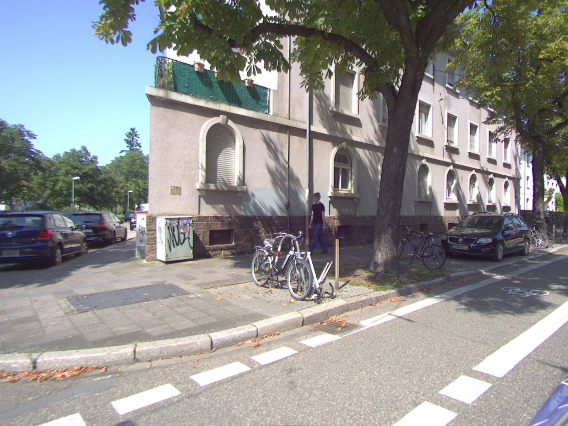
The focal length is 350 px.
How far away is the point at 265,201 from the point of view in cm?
1092

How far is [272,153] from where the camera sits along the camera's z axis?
36.2 ft

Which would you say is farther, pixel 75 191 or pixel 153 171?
pixel 75 191

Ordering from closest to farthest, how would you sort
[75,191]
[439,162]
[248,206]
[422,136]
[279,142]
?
[248,206], [279,142], [422,136], [439,162], [75,191]

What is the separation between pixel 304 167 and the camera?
1196 cm

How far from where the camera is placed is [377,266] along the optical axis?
7840mm

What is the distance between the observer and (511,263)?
1064 centimetres

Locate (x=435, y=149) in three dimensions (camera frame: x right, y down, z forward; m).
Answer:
(7.78, -3.14, 17.92)

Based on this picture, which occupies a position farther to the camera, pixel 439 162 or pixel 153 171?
pixel 439 162

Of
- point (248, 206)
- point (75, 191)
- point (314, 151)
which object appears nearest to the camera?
point (248, 206)

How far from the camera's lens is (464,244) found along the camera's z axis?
35.9ft

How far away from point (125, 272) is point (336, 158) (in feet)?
28.9

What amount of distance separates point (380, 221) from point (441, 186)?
12256mm

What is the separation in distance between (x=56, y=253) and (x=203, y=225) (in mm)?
3603

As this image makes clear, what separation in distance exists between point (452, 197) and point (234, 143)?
559 inches

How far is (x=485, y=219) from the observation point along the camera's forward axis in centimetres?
1201

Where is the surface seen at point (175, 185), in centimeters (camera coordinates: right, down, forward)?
(-276, -67, 906)

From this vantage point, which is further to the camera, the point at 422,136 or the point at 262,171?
the point at 422,136

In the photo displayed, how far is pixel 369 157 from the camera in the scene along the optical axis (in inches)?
563

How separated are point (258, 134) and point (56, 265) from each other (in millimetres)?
6270

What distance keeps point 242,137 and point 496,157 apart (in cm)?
2019

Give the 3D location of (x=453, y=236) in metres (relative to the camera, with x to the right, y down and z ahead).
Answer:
(5.50, 0.75, 11.33)

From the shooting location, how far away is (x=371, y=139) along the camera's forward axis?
14.2 meters
